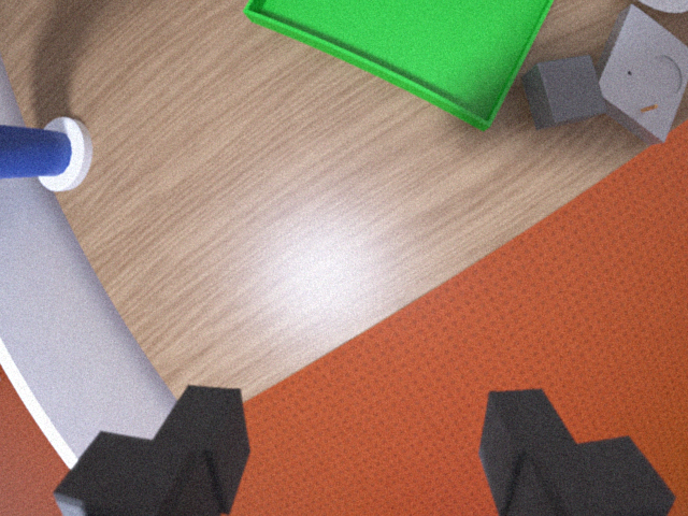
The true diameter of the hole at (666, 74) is 2 inches.
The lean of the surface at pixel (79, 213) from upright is 90 degrees.
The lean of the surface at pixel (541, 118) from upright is 0 degrees.
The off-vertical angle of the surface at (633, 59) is 90 degrees.
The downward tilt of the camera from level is 80 degrees.
